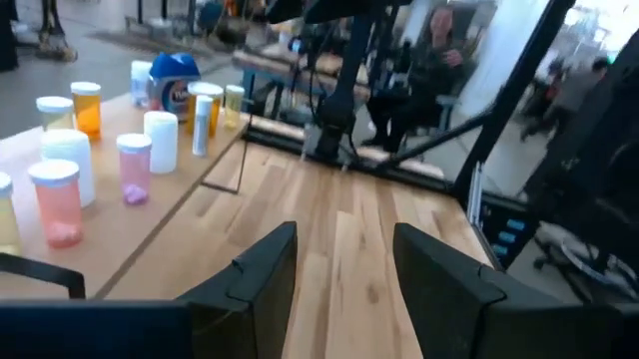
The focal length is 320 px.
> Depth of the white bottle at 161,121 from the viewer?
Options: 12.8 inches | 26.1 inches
12.8 inches
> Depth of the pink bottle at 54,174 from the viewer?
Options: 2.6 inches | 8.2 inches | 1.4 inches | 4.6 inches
8.2 inches
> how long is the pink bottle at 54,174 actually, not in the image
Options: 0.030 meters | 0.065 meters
0.065 meters
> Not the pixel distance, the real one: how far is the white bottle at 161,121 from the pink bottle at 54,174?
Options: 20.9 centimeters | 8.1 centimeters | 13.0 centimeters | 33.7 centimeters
13.0 centimeters
